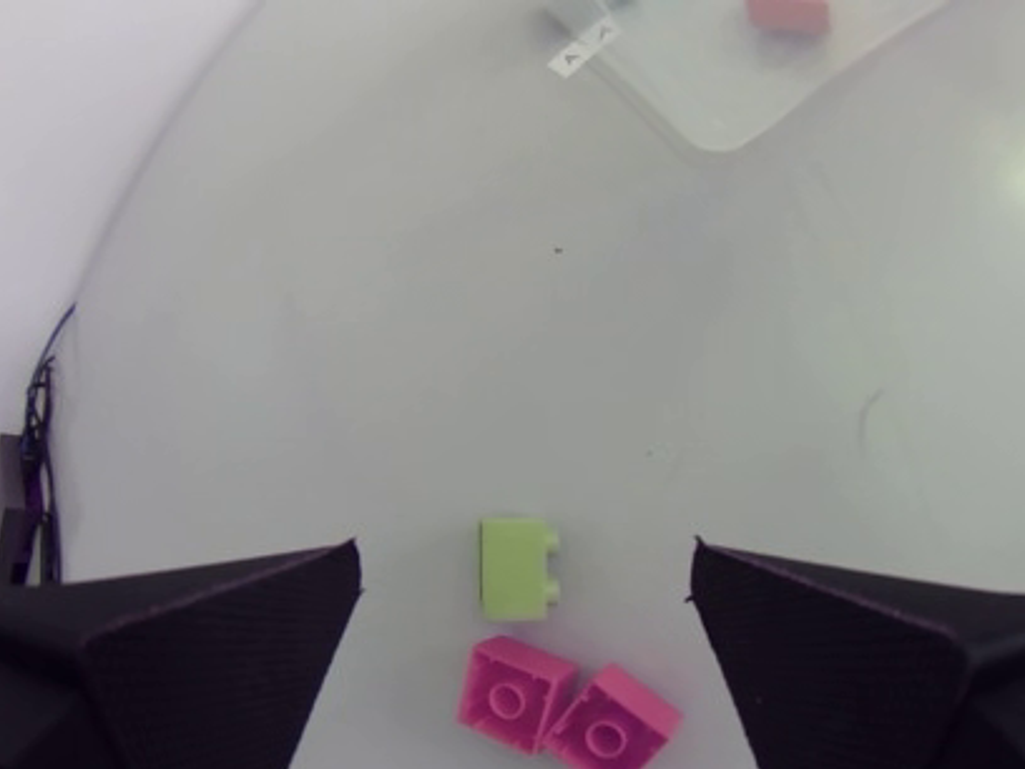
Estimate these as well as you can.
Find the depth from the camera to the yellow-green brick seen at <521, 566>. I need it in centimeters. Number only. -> 16.5
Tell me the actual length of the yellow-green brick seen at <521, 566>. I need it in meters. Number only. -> 0.031
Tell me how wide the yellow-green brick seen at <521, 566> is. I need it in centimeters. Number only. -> 1.9
